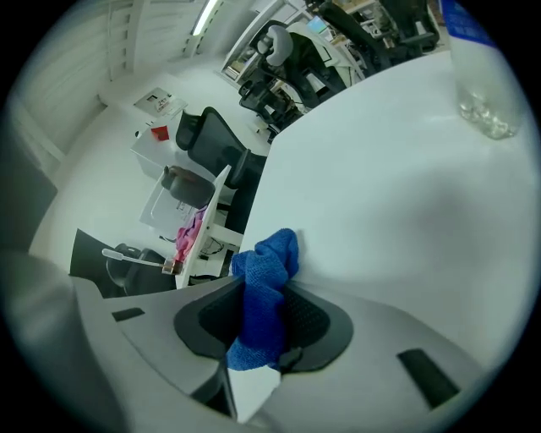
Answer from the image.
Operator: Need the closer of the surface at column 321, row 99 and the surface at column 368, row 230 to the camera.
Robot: the surface at column 368, row 230
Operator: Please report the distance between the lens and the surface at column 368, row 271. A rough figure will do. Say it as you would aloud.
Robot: six centimetres
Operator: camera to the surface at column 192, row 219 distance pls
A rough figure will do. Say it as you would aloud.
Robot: fifty-three centimetres
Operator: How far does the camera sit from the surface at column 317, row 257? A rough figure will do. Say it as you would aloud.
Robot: ten centimetres
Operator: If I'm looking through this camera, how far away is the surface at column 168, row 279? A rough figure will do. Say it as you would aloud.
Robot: sixty-three centimetres
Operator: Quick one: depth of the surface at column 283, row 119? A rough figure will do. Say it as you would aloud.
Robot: two hundred five centimetres
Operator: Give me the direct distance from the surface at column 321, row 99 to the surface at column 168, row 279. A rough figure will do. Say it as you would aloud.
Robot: one hundred eighty-one centimetres
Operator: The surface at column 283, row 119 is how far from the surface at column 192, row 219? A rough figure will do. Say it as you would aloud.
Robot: two hundred forty-one centimetres
